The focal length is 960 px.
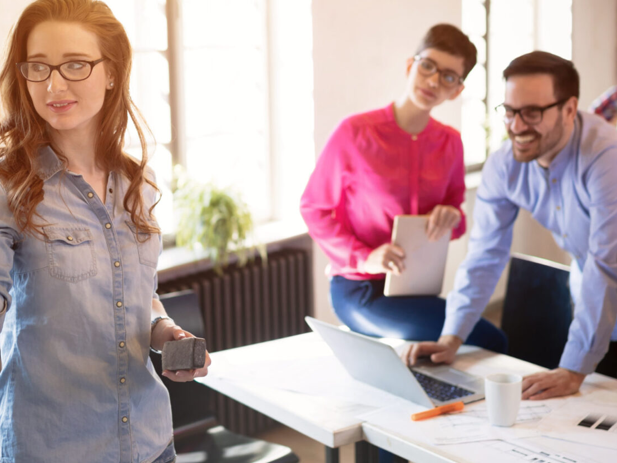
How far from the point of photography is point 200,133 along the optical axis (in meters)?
4.32

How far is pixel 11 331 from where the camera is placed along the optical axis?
158cm

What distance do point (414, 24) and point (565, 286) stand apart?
2530 millimetres

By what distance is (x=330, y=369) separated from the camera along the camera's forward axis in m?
2.58

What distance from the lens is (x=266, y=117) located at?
4.65 m

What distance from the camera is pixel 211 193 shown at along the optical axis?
3697mm

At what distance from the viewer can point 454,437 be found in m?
2.08

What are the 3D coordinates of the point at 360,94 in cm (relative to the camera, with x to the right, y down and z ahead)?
(26, -67, 472)

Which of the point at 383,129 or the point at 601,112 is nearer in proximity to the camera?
the point at 383,129

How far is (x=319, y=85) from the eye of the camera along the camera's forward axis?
4454 mm

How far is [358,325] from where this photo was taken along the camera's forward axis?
3.08 metres

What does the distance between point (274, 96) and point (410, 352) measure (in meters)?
2.27

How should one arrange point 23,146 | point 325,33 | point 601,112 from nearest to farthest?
point 23,146 → point 325,33 → point 601,112

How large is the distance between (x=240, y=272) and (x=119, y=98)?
2.33 meters

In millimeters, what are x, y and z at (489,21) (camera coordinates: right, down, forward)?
(1187, -1378, 6342)

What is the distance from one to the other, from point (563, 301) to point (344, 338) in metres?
0.90

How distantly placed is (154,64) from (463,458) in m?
2.58

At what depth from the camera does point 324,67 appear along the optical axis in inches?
176

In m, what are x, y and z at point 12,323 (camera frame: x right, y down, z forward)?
(-0.49, 0.15, 1.58)

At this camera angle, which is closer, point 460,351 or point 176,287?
point 460,351

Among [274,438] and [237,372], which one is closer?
[237,372]

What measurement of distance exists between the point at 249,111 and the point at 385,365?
2.53 meters

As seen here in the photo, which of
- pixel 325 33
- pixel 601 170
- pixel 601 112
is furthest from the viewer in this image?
pixel 601 112
